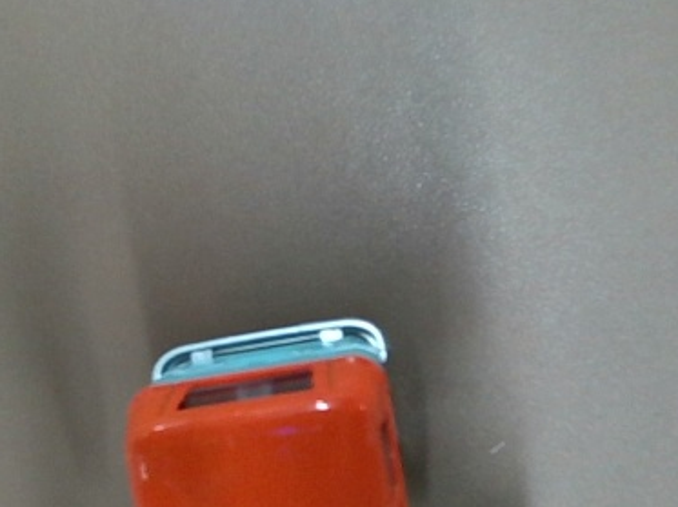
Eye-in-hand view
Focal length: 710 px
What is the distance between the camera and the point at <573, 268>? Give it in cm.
15.9cm
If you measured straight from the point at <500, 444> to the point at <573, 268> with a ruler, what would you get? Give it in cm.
4.3cm
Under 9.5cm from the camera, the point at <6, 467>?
nope
